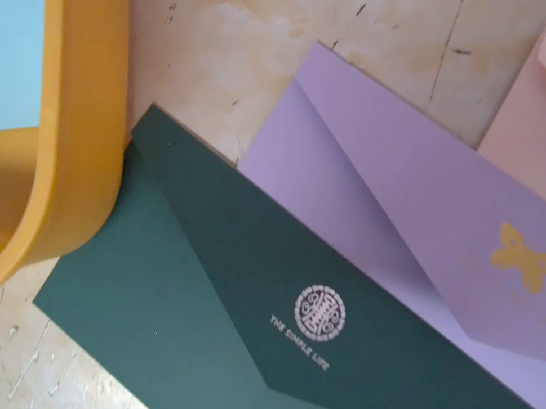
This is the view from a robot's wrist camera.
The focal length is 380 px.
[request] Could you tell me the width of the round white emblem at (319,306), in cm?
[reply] That'd be about 2.1 cm.
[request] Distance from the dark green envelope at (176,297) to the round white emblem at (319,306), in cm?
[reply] 6.6 cm or so.
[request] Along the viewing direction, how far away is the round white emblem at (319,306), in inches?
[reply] 6.2 in.
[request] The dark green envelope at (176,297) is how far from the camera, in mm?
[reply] The depth is 177 mm.
